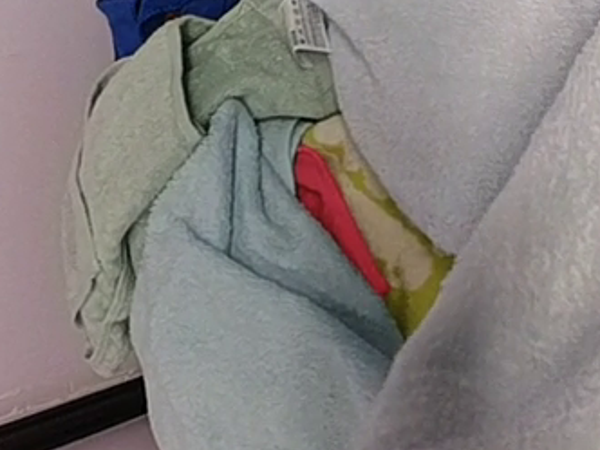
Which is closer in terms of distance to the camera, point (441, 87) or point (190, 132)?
point (441, 87)

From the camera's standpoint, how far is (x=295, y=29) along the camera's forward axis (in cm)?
27.3

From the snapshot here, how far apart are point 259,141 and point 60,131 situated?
10.79 inches

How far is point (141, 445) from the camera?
1.895ft

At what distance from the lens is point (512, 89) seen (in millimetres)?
223

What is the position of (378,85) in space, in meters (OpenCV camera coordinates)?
(0.033, -0.059, 0.256)

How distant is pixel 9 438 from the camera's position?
20.86 inches

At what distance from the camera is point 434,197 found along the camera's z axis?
245 millimetres

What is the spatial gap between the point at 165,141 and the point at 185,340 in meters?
0.10

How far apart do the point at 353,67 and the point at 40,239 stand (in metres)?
0.38

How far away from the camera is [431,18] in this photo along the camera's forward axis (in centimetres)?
24.0

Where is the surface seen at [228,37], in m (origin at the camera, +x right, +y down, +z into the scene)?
(-0.037, -0.096, 0.307)

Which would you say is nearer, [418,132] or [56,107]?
[418,132]

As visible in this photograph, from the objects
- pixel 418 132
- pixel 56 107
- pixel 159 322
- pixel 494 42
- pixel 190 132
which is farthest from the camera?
pixel 56 107

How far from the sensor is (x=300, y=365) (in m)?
0.28

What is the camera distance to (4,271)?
0.51 meters

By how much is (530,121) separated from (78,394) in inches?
21.07

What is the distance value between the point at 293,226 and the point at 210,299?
0.05 metres

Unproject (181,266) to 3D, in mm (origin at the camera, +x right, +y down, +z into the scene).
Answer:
(-57, 20, 295)

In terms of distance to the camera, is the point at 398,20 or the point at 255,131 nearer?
the point at 398,20

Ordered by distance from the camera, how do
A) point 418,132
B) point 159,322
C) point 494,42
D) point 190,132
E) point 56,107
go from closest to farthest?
1. point 494,42
2. point 418,132
3. point 190,132
4. point 159,322
5. point 56,107

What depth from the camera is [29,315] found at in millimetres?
538

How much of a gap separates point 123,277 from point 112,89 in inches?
4.27
